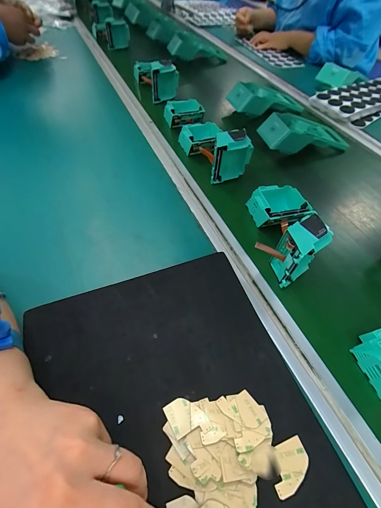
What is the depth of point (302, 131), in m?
0.507
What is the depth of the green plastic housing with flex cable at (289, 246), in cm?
33.0
